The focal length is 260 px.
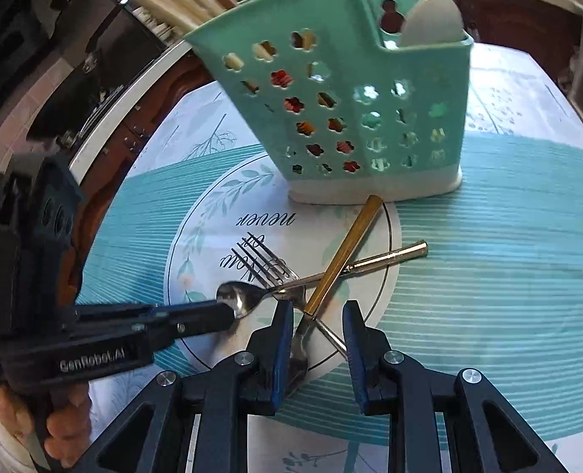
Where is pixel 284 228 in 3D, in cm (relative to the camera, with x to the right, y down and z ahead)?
(-0.5, -0.6, 19.3)

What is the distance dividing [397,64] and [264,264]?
0.149 meters

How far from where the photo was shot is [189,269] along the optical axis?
212 millimetres

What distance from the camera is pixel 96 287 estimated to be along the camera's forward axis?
0.276m

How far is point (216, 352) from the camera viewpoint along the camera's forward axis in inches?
6.51

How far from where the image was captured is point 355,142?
0.131 m

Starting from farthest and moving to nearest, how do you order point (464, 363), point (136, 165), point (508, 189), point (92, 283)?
point (136, 165) → point (92, 283) → point (508, 189) → point (464, 363)

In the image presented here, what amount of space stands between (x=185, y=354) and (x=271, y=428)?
88 millimetres

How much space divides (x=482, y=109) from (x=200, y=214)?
0.292 m

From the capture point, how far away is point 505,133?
0.511 feet

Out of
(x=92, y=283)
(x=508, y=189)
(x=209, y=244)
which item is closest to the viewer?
(x=508, y=189)

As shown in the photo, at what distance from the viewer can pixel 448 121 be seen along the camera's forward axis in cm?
10.8

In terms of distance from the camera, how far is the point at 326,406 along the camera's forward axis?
0.123m

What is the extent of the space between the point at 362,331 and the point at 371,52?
11.3 centimetres

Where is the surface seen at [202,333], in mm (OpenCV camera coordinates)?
(-54, 56, 141)

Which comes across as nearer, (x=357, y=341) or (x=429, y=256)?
(x=357, y=341)

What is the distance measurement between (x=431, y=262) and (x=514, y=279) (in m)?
0.057

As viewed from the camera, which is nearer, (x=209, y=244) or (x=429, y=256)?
(x=429, y=256)

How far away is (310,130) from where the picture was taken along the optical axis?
0.130 m

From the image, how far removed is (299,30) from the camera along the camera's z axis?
0.251 ft

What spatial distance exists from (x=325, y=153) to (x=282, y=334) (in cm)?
10.0

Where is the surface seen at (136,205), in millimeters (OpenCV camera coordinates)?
(-214, -44, 313)

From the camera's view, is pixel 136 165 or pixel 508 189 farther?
pixel 136 165
